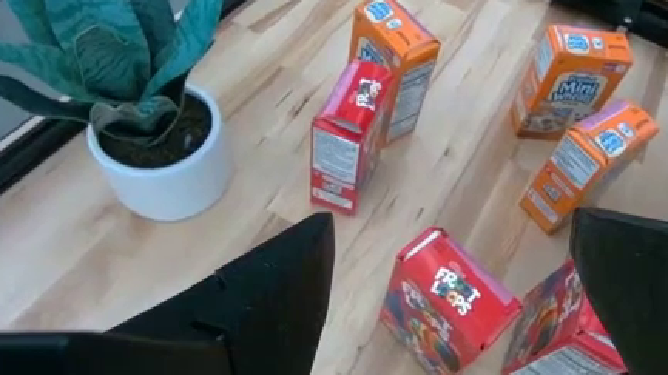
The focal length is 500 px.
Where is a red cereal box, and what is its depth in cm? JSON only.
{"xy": [451, 309], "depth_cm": 29.8}
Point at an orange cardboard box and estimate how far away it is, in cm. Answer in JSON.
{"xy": [392, 42], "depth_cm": 42.0}
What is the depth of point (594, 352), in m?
0.304
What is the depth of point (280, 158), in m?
0.478
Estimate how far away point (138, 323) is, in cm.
6.2
